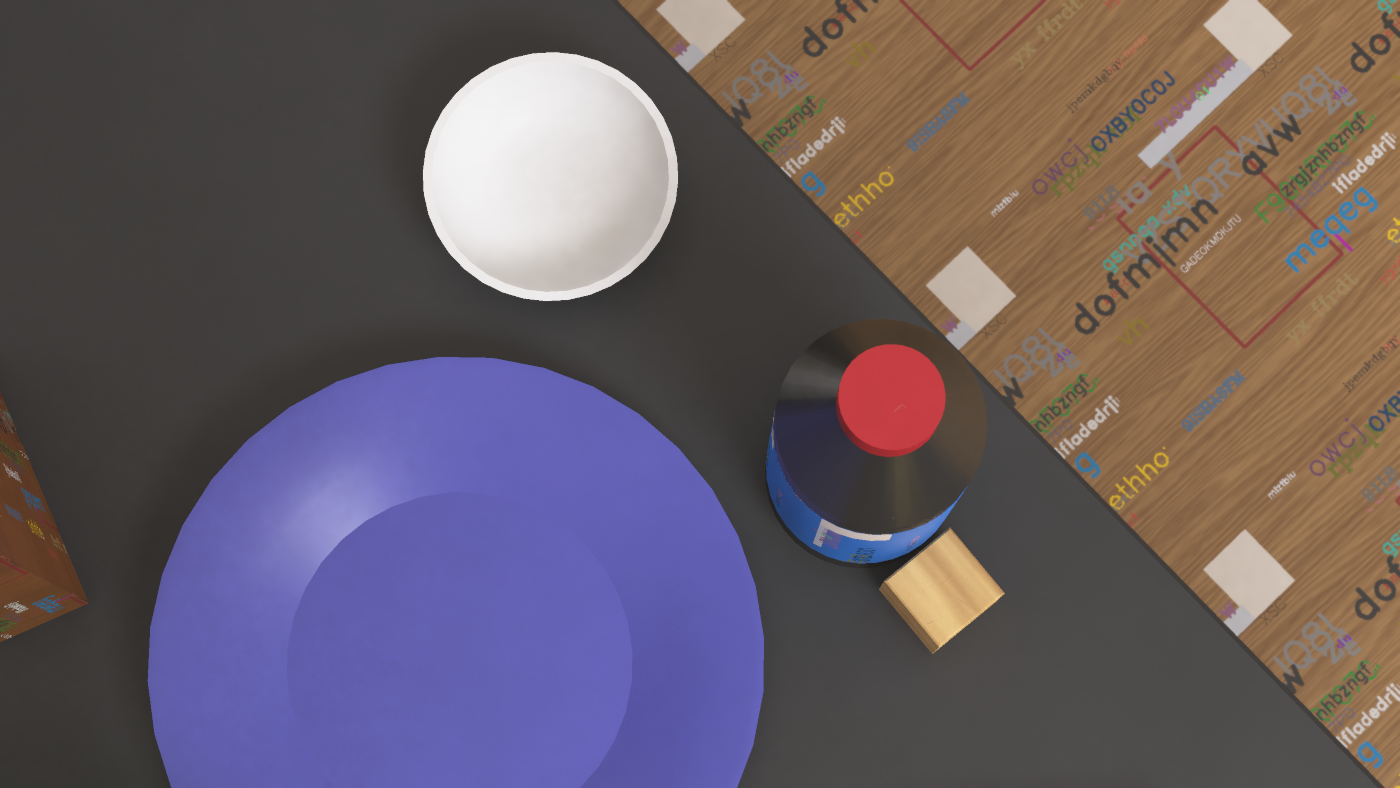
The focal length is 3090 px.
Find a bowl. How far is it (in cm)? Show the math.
Pixel: (550, 176)
Opposite edges: (437, 120), (663, 232)
Apparent size = √((663 - 437)² + (232 - 120)²) = 252 px
Physical size ≈ 8.2 cm
Depth = focal length × physical size / apparent size = 3090 × 8.2 / 252 = 100.5 cm
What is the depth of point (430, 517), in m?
1.01
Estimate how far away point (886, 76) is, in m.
1.93
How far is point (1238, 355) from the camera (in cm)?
190.5
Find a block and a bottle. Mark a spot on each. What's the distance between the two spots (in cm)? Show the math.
Block: pixel (941, 590), depth ≈ 98.0 cm
Bottle: pixel (873, 442), depth ≈ 86.1 cm
Offset in the image plane ≈ 5.6 cm
Depth offset = 98.0 - 86.1 = 11.9 cm
Distance = √(offset in the image plane² + depth offset²) = √(5.6² + 11.9²) = 13.2 cm
